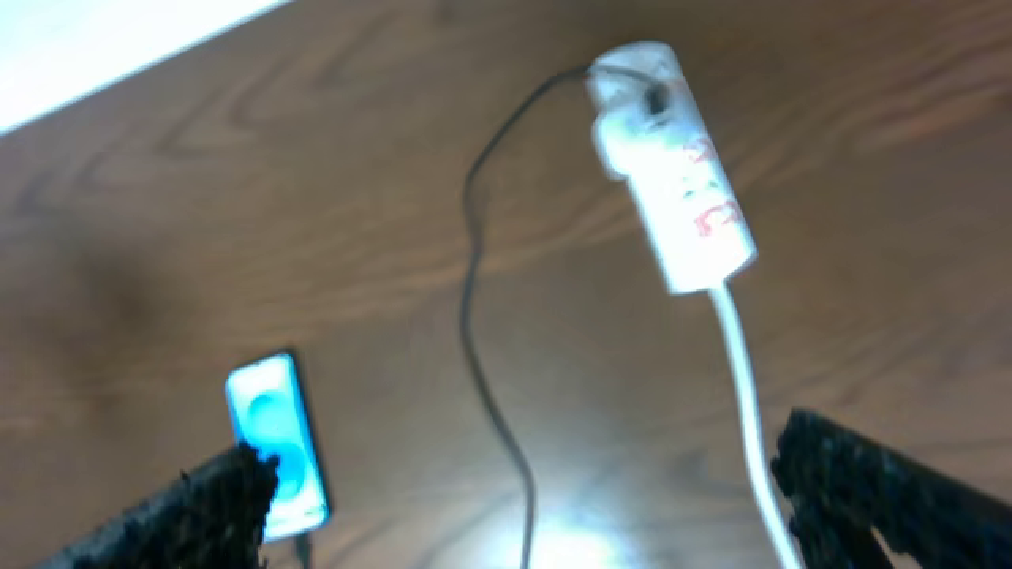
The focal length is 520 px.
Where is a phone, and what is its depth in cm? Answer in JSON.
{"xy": [261, 386], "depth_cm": 48.2}
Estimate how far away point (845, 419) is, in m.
0.38
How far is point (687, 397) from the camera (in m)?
0.41
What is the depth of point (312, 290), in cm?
49.1
